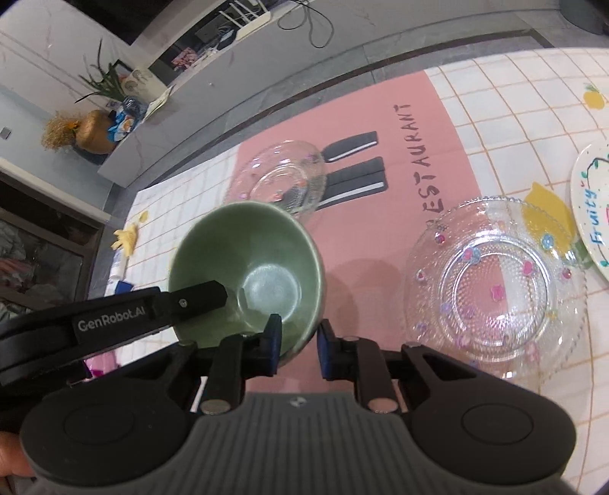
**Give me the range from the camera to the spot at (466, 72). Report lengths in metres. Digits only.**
0.243

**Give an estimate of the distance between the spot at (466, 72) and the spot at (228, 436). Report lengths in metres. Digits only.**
0.385

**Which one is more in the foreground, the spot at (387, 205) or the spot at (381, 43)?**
spot at (387, 205)

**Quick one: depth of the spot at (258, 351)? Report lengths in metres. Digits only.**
0.094

